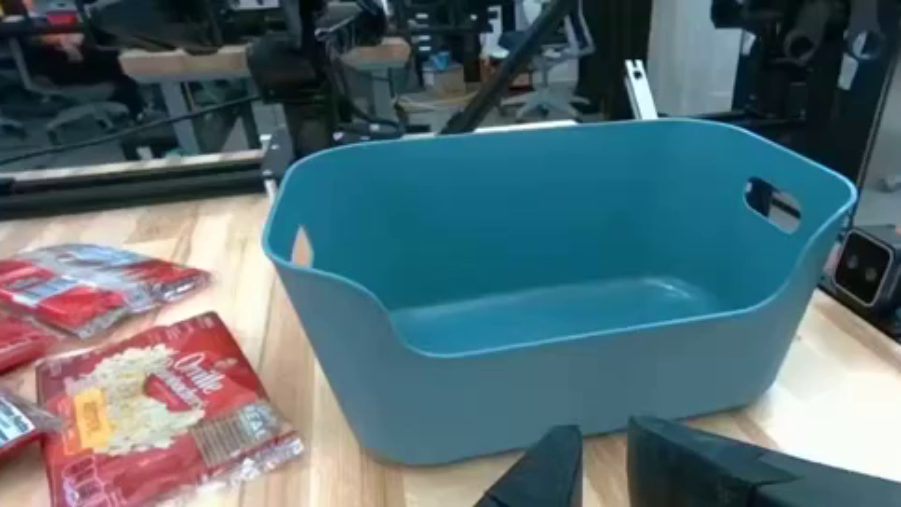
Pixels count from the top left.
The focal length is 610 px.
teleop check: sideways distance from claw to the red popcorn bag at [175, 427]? 8.3 in to the left
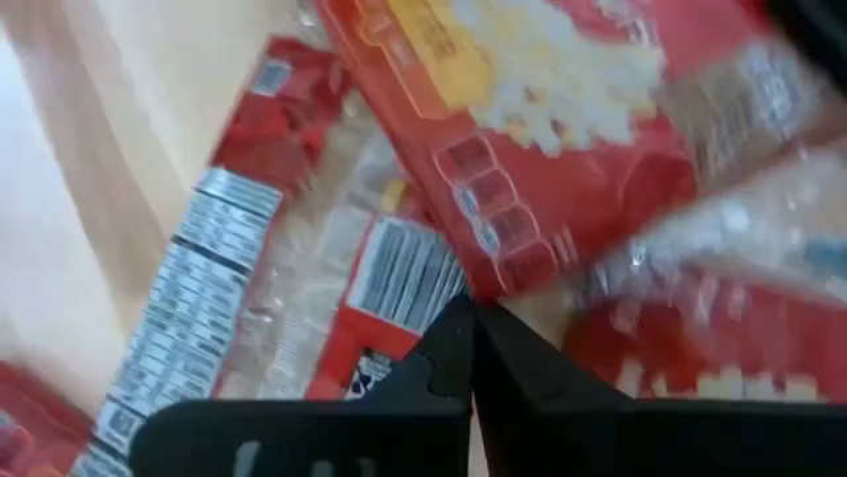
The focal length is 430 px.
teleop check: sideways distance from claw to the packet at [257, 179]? 2.4 in to the left
